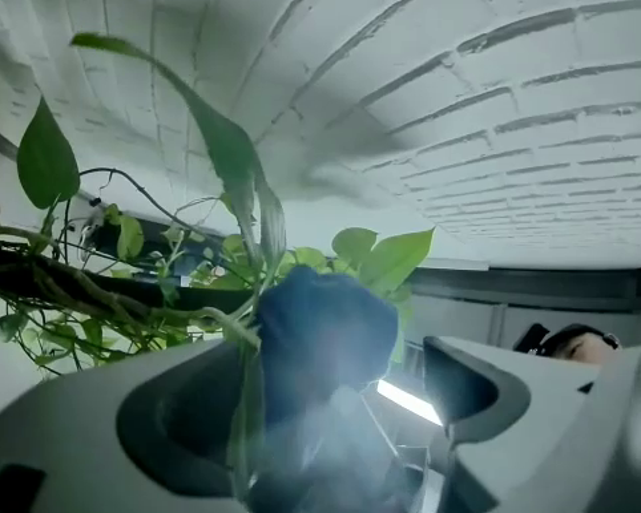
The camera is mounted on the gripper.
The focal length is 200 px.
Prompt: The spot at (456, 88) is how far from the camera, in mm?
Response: 154 millimeters

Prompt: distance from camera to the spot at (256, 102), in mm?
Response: 240 millimeters

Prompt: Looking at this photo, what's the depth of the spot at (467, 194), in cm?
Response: 39.5 centimeters

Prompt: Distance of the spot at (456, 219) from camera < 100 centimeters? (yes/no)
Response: Yes

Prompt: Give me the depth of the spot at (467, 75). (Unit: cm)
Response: 13.2 centimeters

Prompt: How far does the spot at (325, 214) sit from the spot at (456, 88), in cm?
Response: 62.9 centimeters

